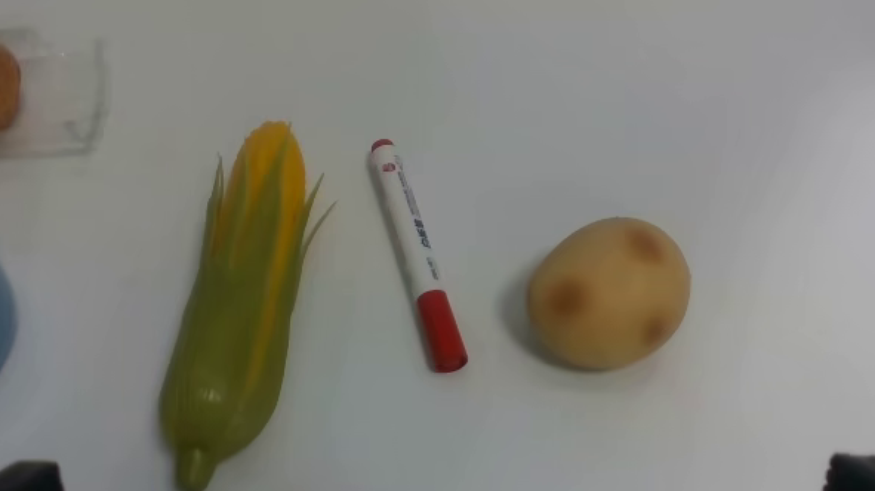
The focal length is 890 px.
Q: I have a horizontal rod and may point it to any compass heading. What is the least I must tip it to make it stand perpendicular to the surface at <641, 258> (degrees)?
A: 80
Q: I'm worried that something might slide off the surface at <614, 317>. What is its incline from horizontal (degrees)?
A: 52
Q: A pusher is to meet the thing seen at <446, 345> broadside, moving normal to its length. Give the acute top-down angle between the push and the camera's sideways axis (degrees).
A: 15
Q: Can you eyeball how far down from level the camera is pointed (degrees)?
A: 52
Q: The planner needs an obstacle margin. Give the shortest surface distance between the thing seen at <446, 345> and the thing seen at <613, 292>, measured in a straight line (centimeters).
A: 3.1
